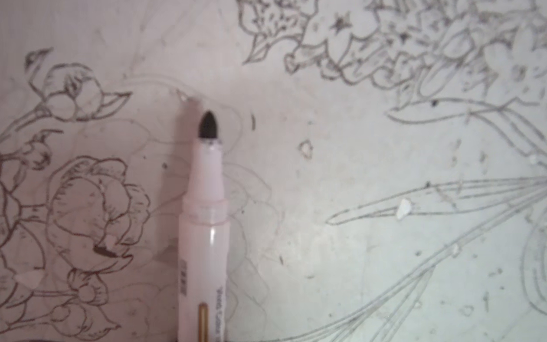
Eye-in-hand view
Operator: I'd like the distance from the camera to the surface at [76, 14]. (Unit: meters) Number only.
Robot: 0.062
Operator: What's the depth to the surface at [334, 209] in meters? Number only.
Robot: 0.094
Operator: What's the distance between the surface at [290, 143] and the surface at [157, 103] in meters? Number only.
Robot: 0.038
Operator: Tell me the distance between the surface at [528, 94] and the surface at [76, 14]. (Unit: meters) Number only.
Robot: 0.124
Operator: Could you tell me how far apart the surface at [469, 182] and the surface at [334, 209] really are in meters? Number only.
Robot: 0.043
Operator: What's the camera depth reading for the surface at [258, 48] in meters? Number only.
Robot: 0.078
Operator: So how much further back is the surface at [469, 182] than the surface at [290, 143], then in meters? Number only.
Robot: 0.021
